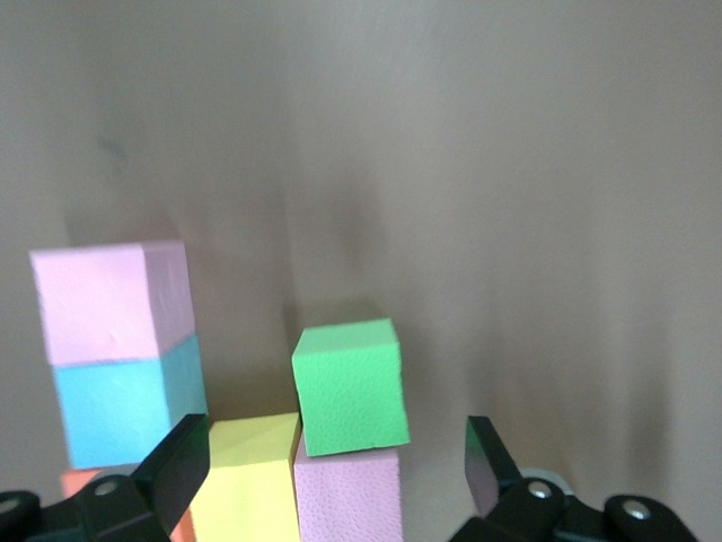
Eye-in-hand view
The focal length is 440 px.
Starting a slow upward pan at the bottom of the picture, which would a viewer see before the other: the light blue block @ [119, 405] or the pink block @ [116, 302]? the light blue block
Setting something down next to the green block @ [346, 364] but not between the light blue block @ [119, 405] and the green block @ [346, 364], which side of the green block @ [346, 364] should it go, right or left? right
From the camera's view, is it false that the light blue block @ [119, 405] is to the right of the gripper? yes
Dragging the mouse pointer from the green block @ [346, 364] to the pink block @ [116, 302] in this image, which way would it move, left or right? left
